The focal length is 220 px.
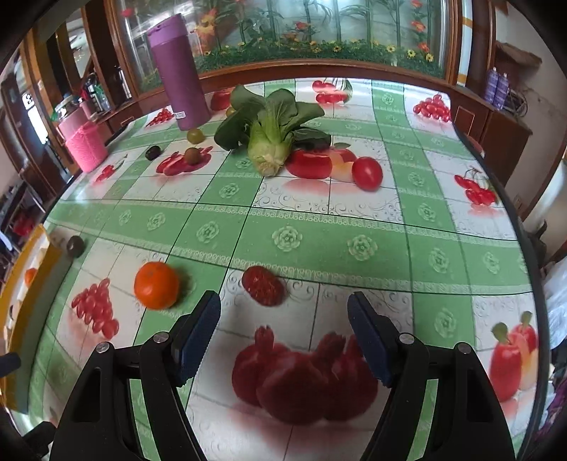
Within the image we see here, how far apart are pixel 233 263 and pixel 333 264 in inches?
2.89

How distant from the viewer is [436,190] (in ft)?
0.603

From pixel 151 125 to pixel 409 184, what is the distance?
533 millimetres

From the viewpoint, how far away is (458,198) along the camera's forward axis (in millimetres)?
175

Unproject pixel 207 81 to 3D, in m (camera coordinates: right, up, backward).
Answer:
(-0.386, 0.805, -0.868)

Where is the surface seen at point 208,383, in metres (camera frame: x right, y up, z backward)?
(-0.046, -0.092, -0.108)

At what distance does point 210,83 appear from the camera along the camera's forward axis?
0.882 metres

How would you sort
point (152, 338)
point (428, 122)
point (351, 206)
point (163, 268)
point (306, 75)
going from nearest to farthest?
point (152, 338), point (163, 268), point (351, 206), point (428, 122), point (306, 75)

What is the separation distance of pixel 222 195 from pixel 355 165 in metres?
0.130

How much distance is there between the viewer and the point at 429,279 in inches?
5.21

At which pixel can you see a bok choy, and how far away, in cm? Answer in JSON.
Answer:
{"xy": [269, 131], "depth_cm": 20.1}

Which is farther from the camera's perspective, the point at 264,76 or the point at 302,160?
the point at 264,76

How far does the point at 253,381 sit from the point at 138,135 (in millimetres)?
521

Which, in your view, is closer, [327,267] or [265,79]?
[327,267]

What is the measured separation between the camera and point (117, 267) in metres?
0.167

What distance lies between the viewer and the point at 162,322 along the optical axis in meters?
0.134

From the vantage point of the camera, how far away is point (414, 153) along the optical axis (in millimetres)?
226

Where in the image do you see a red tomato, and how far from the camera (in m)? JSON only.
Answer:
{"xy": [367, 173], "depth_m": 0.177}

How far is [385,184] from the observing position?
19.5cm
